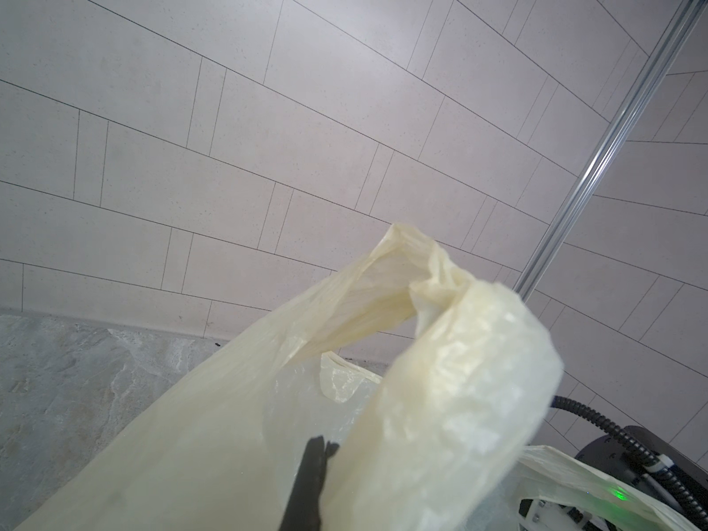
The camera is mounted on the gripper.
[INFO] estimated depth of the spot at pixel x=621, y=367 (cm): 70
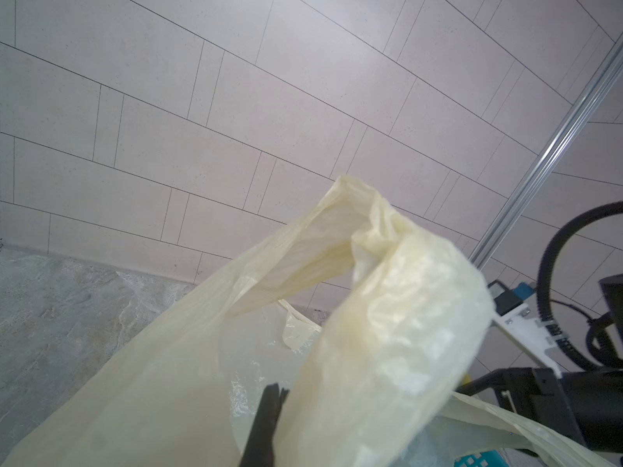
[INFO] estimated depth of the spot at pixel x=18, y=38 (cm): 37
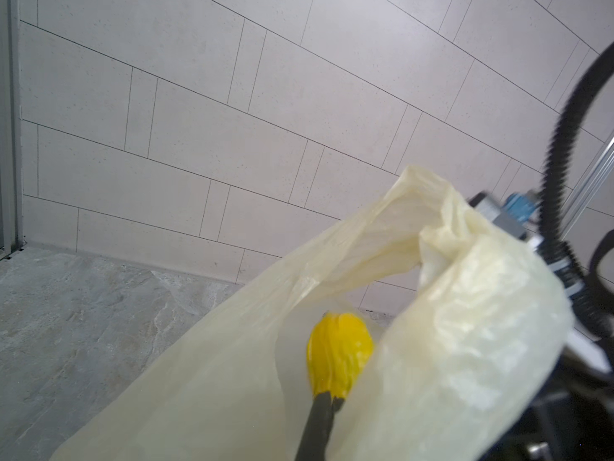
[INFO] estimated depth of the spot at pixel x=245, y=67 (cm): 52
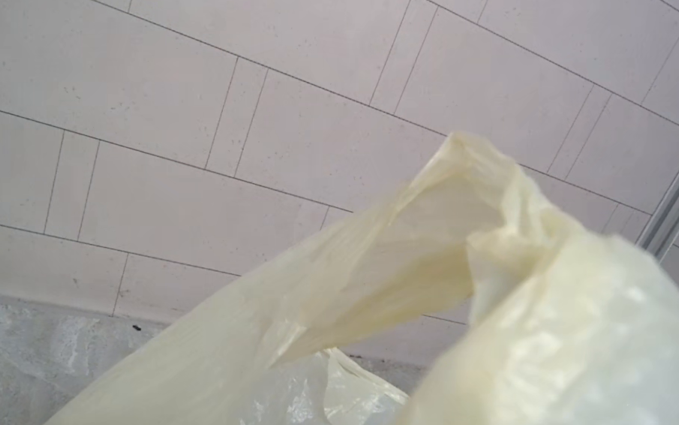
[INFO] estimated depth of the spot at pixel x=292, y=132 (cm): 61
